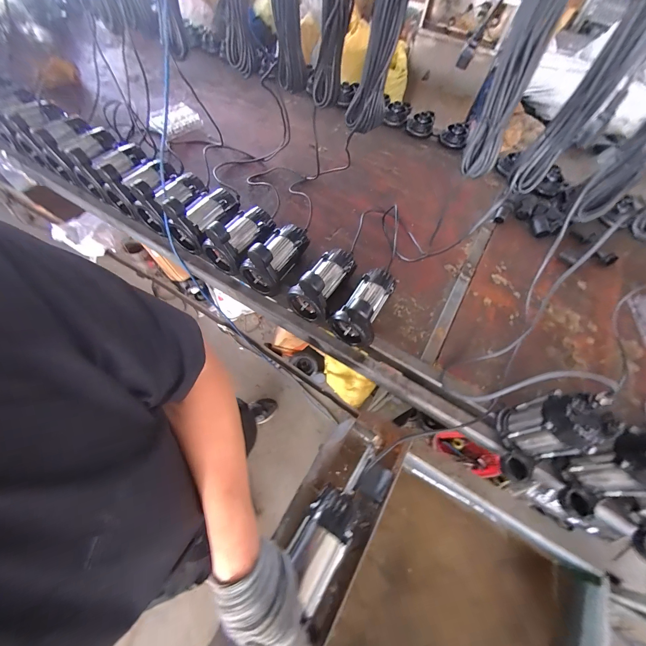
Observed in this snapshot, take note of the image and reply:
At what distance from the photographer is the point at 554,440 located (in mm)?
550

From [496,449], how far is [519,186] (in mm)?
555

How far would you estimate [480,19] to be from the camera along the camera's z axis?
6.032 feet

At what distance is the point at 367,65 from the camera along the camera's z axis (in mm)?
563

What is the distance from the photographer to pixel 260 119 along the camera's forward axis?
1.245 meters

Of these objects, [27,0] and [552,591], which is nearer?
[552,591]

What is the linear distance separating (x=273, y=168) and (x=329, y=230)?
329mm

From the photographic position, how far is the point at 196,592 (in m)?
1.087

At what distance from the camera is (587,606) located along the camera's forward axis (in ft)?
1.826

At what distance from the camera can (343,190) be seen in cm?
100.5

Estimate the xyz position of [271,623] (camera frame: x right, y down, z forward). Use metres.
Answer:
(-0.057, 0.330, 0.315)

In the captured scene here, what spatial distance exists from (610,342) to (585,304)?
130mm

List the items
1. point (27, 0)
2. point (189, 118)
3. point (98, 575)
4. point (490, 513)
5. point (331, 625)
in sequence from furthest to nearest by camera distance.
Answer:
point (27, 0) → point (189, 118) → point (490, 513) → point (331, 625) → point (98, 575)

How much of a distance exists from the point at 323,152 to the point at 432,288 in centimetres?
71.0

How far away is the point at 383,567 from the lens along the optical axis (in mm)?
631

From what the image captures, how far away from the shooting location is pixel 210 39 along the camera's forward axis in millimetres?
1421

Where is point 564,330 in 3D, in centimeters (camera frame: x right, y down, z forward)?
(68.8, 2.2, 81.6)

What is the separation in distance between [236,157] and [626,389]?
4.548ft

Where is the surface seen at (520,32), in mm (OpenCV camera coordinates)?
(284, -418, 412)

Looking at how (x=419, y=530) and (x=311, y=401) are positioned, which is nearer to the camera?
(x=419, y=530)

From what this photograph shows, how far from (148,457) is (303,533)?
34.5cm

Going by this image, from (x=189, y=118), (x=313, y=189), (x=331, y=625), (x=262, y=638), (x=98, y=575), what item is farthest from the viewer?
(x=189, y=118)

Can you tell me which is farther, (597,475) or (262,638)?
(597,475)
